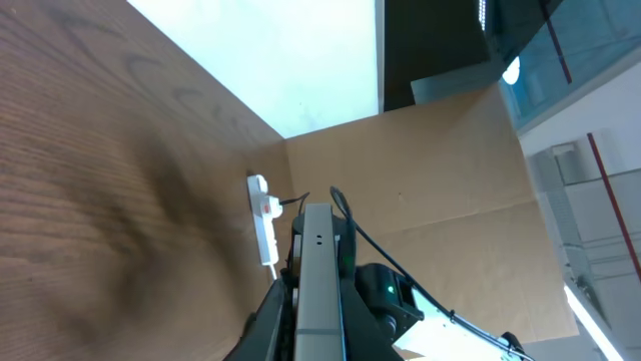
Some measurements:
Q1. Is point 50,38 nearer the camera than point 491,328 is?
a. No
b. Yes
A1. b. Yes

Q2. Where along the depth axis is point 260,102, counting from the camera?
a. 1445 millimeters
b. 887 millimeters
A2. b. 887 millimeters

Q3. What distance is point 366,179 from the camera at?
a. 2378 millimeters
b. 551 millimeters
c. 1145 millimeters
A3. c. 1145 millimeters

Q4. Guess how far point 553,77 is from the lens.
a. 1619 millimeters
b. 5395 millimeters
c. 2955 millimeters
A4. c. 2955 millimeters

Q5. how far is it point 71,17 to point 50,38
a. 50 millimeters
b. 14 millimeters
c. 26 millimeters
d. 7 millimeters
A5. a. 50 millimeters

Q6. Depth to point 396,313, please.
a. 690 millimeters
b. 350 millimeters
c. 491 millimeters
A6. b. 350 millimeters

